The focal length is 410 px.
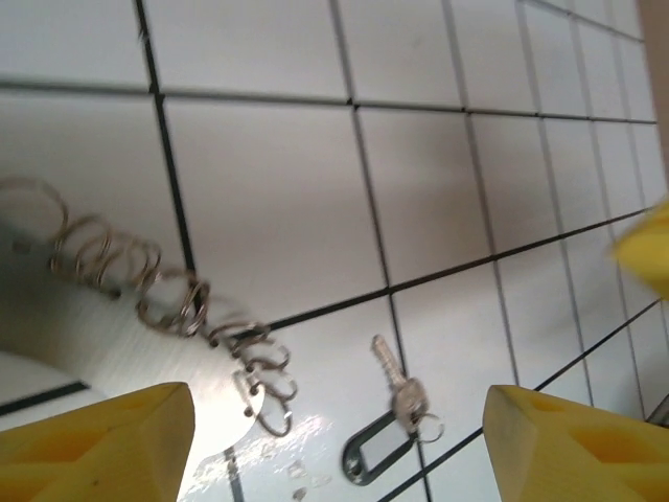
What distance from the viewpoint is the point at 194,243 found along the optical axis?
162 millimetres

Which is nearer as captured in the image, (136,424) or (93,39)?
(136,424)

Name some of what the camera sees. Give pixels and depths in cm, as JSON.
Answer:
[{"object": "little silver key", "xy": [400, 385], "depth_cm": 21.6}, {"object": "white tiled floor", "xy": [261, 200], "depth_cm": 18.1}]

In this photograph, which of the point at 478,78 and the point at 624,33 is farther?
the point at 624,33

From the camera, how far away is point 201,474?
0.15 m

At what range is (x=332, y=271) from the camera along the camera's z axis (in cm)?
19.9

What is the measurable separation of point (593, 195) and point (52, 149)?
41.3 cm

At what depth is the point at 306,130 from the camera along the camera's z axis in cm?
19.8

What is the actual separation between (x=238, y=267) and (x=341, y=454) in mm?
100

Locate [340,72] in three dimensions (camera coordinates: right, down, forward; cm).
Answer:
(0.4, -9.4, 21.4)

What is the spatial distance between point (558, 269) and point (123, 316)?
12.33 inches

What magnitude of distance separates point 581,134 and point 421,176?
231mm

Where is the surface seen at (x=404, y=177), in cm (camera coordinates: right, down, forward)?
(4.0, -4.3, 23.4)

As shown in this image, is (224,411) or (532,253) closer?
(224,411)

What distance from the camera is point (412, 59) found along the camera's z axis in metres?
0.25

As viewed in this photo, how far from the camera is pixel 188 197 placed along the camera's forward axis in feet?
0.53

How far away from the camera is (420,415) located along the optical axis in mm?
222

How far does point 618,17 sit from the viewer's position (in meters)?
0.46
